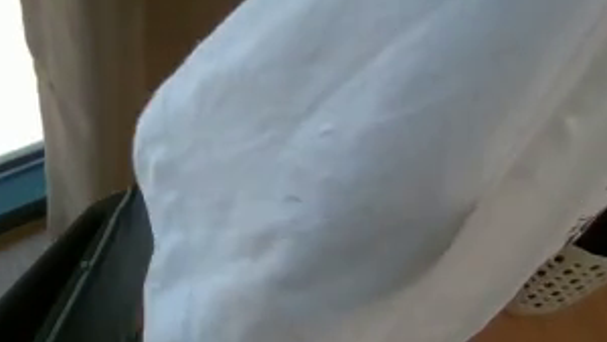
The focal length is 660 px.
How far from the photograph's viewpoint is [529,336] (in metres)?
1.327

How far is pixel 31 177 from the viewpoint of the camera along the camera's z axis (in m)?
1.257

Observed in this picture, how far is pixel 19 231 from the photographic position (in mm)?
1242

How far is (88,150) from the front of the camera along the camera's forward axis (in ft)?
2.793

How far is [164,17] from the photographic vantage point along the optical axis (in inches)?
31.66
